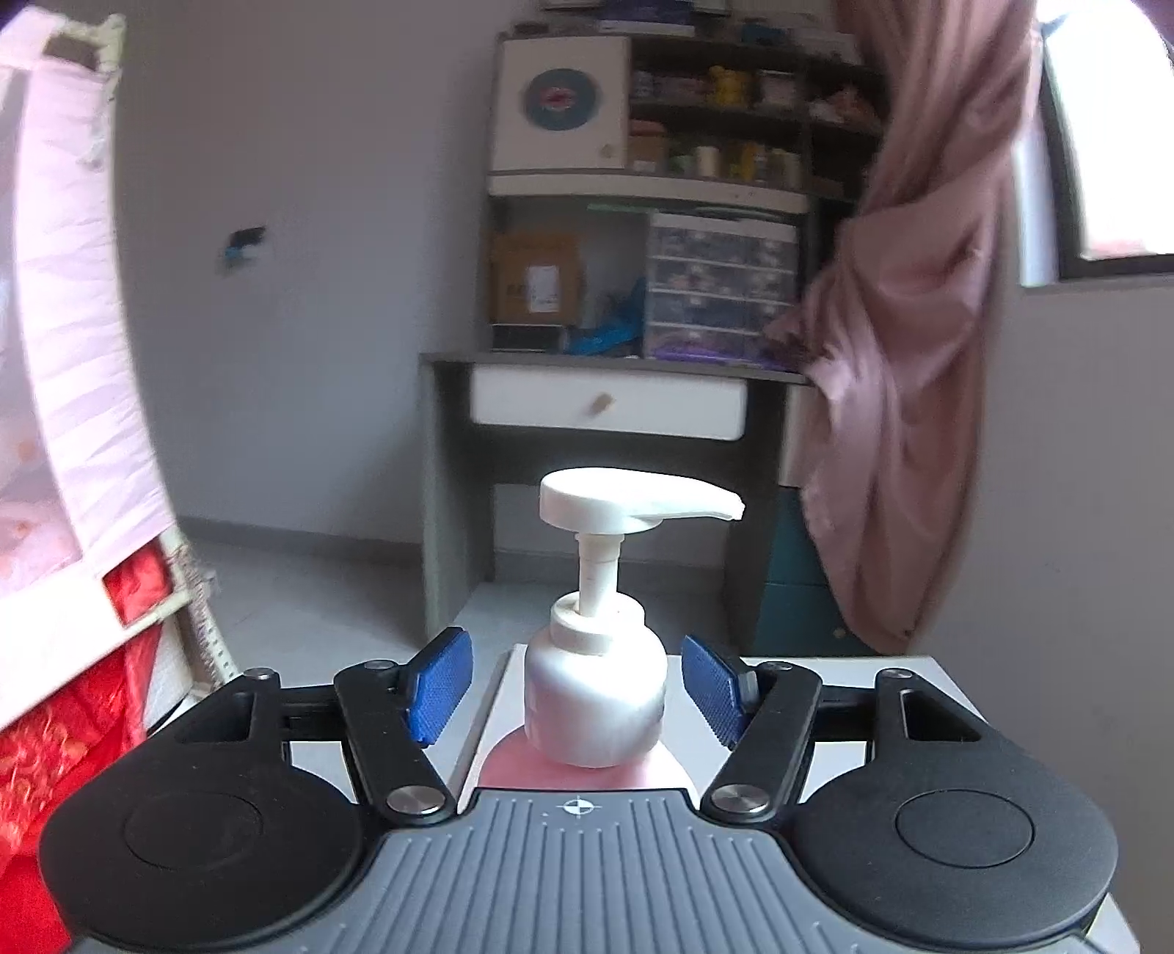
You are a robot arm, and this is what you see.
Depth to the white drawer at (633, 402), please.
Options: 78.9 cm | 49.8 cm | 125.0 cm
125.0 cm
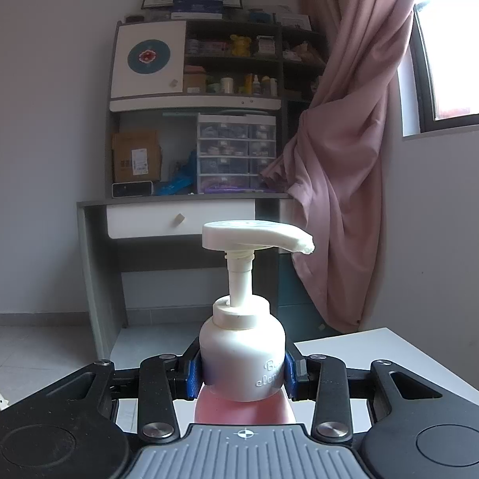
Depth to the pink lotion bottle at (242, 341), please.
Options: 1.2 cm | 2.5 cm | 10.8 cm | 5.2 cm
10.8 cm
